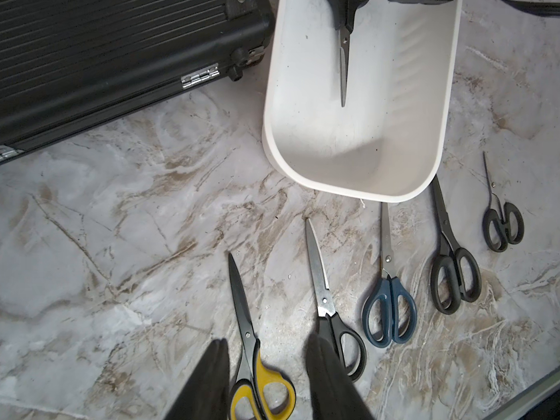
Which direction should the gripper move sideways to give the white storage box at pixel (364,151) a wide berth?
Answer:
left
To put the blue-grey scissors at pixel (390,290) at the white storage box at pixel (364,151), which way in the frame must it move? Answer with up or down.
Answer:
up
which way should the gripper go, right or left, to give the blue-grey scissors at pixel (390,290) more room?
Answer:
left
